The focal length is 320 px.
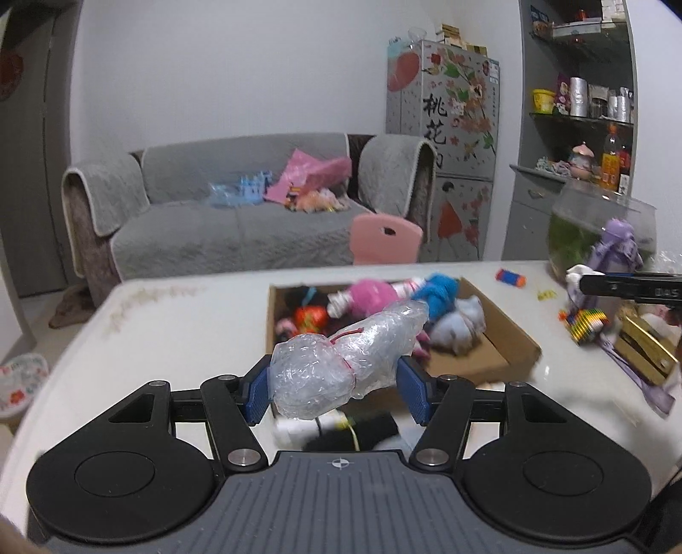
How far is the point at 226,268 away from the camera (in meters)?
1.180

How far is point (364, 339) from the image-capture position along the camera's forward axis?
5.52 inches

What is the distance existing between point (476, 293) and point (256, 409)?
43.9 cm

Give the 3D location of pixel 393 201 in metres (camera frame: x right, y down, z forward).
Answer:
(0.216, -0.355, 1.238)

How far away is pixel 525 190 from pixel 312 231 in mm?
1023

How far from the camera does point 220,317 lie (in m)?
0.474

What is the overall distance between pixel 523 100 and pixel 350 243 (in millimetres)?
1122

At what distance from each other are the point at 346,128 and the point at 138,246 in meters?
1.277

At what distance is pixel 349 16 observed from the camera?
4.444ft

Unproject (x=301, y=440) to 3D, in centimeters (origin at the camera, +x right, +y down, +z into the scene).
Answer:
(-3.4, 13.4, 26.2)

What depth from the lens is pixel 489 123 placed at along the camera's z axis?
1.348 metres

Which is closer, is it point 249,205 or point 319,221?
point 319,221

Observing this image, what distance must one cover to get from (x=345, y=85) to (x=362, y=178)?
2.062 ft

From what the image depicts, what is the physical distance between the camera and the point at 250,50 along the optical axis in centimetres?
134.7

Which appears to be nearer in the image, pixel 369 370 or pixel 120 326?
pixel 369 370

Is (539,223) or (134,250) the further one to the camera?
(539,223)

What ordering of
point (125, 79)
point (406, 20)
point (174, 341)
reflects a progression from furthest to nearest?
1. point (406, 20)
2. point (125, 79)
3. point (174, 341)

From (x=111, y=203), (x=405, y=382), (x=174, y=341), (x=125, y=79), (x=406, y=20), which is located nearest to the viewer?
(x=405, y=382)

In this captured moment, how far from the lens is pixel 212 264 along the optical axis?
1.161m

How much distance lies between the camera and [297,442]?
262 mm

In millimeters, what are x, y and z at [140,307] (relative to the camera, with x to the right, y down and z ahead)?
(-350, 30, 484)

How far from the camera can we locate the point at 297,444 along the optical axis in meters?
0.262

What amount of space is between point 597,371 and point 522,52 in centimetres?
153.1
